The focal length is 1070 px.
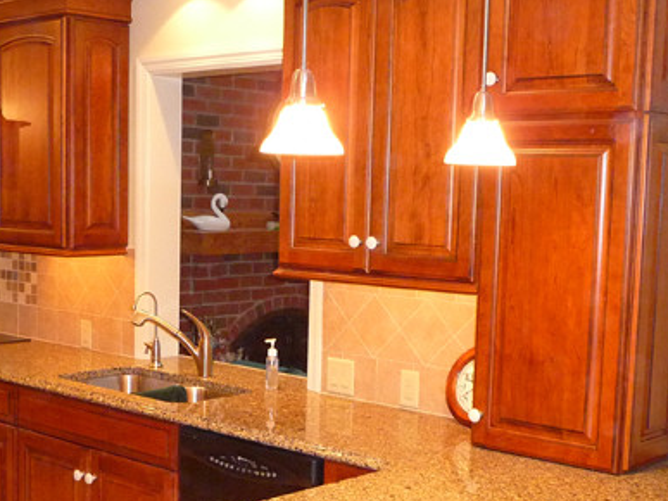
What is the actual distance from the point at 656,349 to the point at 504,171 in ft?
1.97

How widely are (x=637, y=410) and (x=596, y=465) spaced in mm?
175

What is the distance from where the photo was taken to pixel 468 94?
9.79ft

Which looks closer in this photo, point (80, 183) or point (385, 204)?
point (385, 204)

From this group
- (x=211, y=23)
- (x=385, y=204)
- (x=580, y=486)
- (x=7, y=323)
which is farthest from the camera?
(x=7, y=323)

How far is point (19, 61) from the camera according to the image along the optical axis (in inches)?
171

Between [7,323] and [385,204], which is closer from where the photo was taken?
[385,204]

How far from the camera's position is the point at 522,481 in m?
2.69

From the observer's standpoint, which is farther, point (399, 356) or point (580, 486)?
point (399, 356)

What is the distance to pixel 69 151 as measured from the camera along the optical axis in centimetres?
420

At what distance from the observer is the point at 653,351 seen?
2.78 m

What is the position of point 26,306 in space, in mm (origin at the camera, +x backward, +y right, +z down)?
(-4917, -1434, 260)

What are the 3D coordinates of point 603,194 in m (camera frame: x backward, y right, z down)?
(-2.72, 0.66, -0.14)

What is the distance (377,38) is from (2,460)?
217 cm

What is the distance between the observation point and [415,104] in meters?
3.09

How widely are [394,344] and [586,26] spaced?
1263mm

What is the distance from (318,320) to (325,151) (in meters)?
1.69

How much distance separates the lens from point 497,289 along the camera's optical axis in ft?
9.58

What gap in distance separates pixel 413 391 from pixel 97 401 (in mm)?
1070

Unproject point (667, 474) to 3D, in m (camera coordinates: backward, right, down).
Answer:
(-2.81, 0.85, 0.58)

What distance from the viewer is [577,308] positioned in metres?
2.77

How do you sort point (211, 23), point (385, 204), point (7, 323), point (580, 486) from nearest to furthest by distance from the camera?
point (580, 486) → point (385, 204) → point (211, 23) → point (7, 323)

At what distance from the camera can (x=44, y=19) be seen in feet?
13.9
